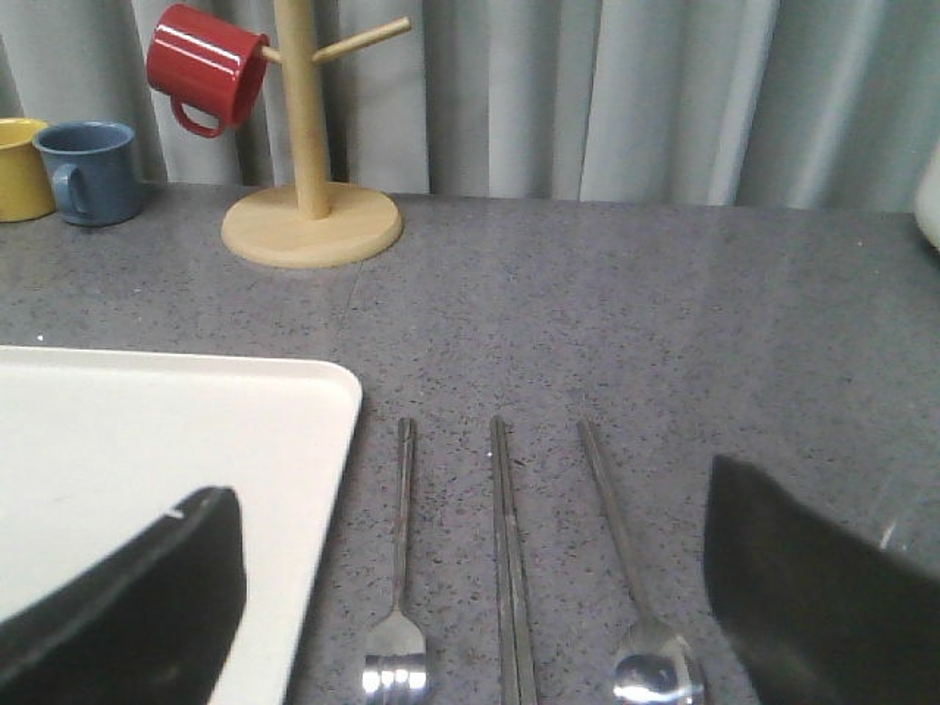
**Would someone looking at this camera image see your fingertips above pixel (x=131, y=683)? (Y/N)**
Y

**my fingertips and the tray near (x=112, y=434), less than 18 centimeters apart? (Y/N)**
N

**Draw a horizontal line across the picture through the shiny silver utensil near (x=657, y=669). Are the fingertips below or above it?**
above

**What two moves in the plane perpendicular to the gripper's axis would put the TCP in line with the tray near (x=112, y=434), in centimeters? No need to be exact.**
left 20 and down 12

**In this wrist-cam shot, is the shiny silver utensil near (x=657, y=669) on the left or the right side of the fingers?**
right

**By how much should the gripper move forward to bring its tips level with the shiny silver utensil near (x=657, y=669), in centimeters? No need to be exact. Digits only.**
13

